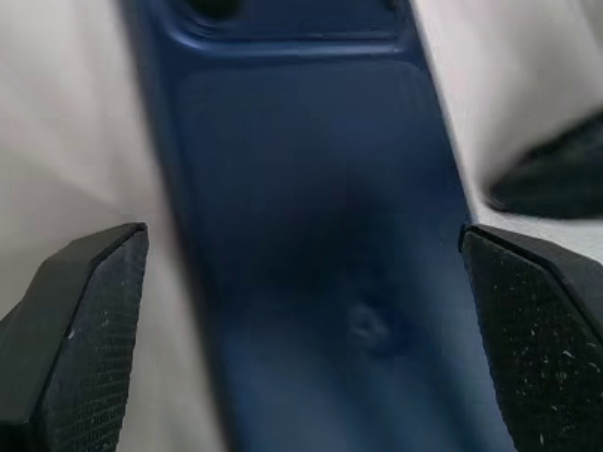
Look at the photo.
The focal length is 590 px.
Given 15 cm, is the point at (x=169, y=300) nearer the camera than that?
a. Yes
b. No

a.

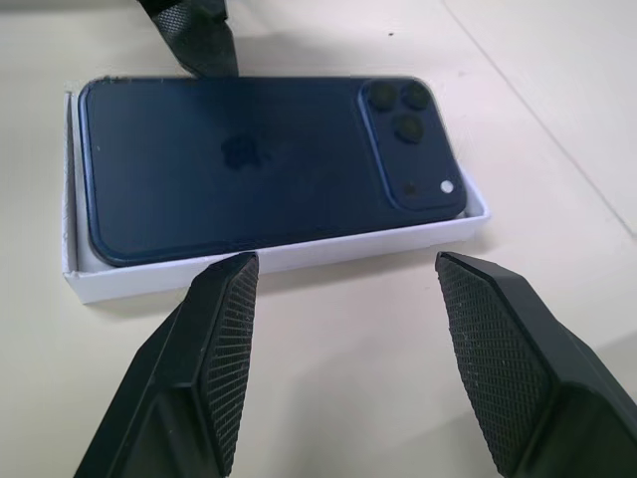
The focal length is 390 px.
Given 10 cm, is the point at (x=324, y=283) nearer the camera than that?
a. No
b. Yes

a.

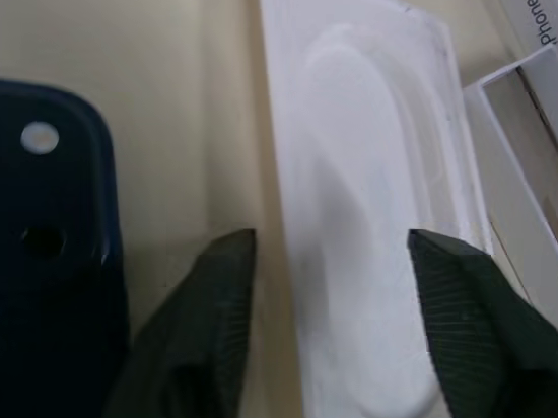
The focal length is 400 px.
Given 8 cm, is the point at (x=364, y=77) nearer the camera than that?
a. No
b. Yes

a.

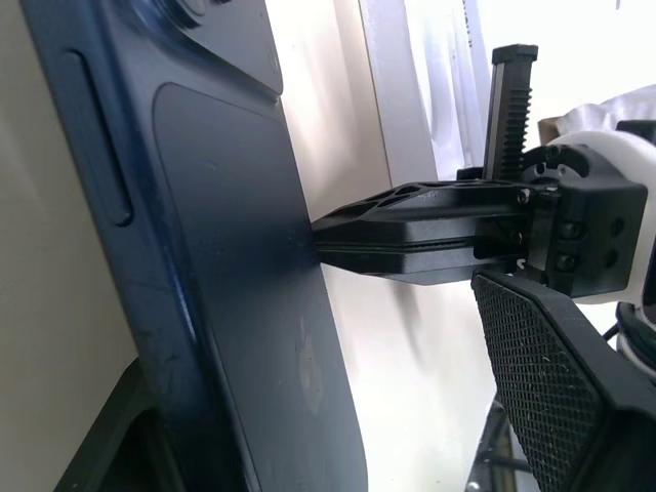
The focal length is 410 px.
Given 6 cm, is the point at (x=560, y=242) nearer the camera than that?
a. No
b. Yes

a.

